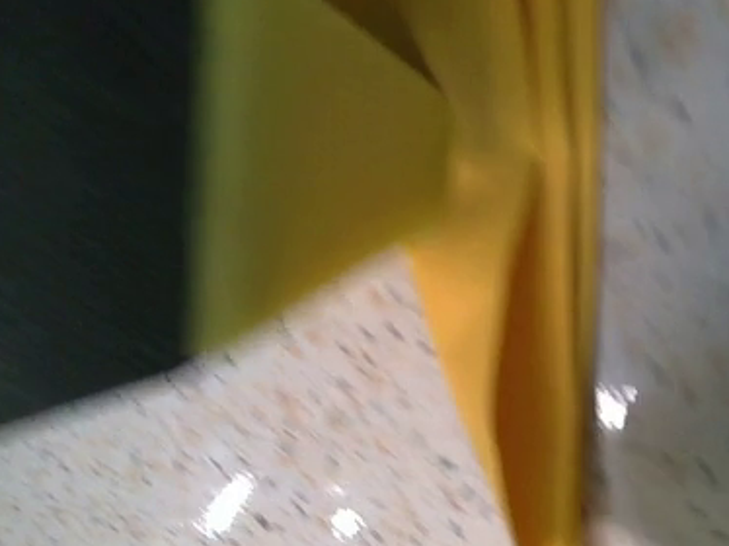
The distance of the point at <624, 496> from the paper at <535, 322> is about 26 mm.
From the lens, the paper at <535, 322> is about 97 mm away.
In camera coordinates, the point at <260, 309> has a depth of 69 mm.
